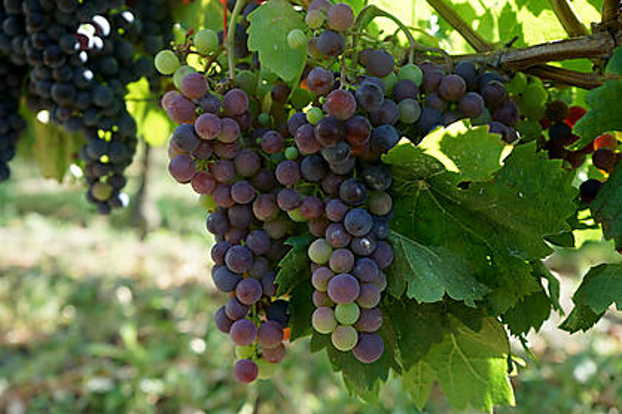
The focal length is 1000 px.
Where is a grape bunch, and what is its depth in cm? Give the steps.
Position in the image: (235, 212)
Opposite edges: (170, 51), (271, 373)
Span in pixels = √((271 − 170)² + (373 − 51)²) = 337 px
Real span ≈ 18.0 cm
Distance from the camera = focal length × real span / span in pixels = 1000 × 18.0 / 337 = 53.4 cm
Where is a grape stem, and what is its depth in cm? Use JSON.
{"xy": [237, 15], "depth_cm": 55.9}
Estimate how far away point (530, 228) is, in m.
0.52
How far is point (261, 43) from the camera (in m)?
0.55
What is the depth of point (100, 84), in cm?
75.1
